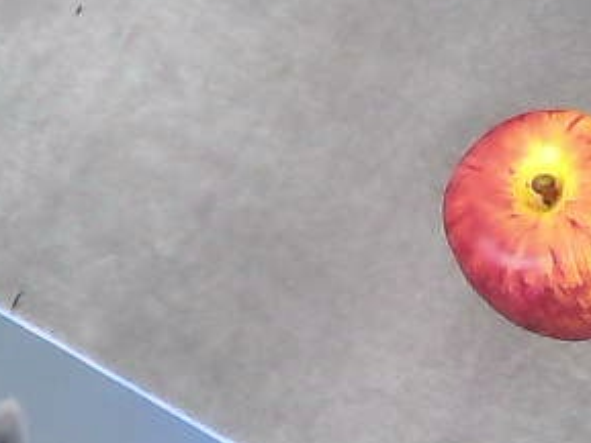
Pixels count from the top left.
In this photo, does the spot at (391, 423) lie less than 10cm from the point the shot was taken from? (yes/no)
No.
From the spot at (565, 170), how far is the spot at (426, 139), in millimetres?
105mm.
